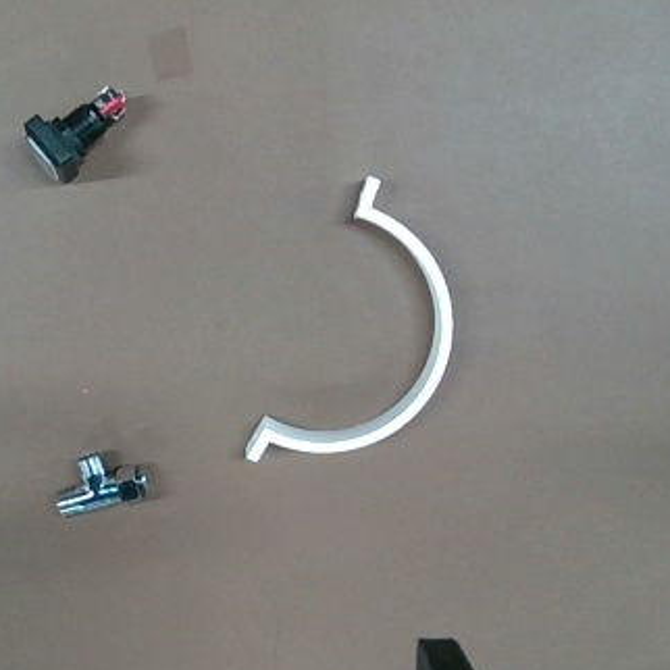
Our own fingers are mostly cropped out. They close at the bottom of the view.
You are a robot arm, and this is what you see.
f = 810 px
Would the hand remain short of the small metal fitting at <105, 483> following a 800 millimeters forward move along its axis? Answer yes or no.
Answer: no
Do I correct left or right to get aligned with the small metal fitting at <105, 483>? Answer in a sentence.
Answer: Relative to the end effector, the small metal fitting at <105, 483> falls on the left.
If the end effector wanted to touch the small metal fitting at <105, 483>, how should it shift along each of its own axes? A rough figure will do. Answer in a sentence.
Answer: Measured from the fingertips in the gripper's frame, the small metal fitting at <105, 483> lies 0.07 meters to the left, 0.05 meters down and 0.36 meters forward.
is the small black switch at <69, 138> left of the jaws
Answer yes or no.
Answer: yes
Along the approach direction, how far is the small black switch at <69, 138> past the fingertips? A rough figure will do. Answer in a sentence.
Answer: The fingertips would draw even with the small black switch at <69, 138> after a forward move of 0.33 meters.
